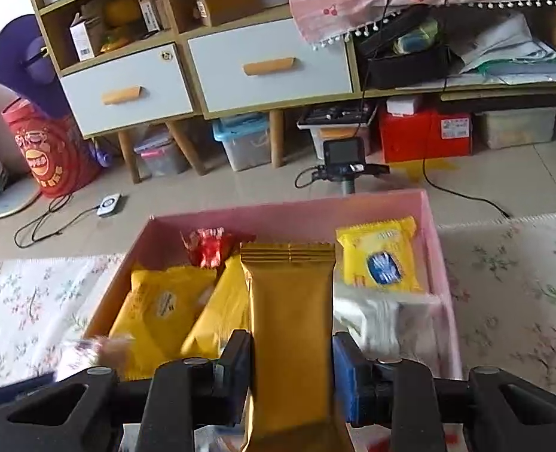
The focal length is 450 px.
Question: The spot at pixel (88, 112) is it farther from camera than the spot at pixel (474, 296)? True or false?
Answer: true

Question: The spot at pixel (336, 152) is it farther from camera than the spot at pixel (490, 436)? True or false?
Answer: true

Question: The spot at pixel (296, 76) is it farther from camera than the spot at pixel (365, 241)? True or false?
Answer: true

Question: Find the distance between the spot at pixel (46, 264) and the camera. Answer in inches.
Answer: 18.5 inches

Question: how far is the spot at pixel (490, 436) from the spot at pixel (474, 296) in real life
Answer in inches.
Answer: 10.4 inches

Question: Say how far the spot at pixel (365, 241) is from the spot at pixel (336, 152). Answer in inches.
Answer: 23.4 inches

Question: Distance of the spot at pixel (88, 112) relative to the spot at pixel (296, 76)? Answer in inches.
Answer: 22.8 inches

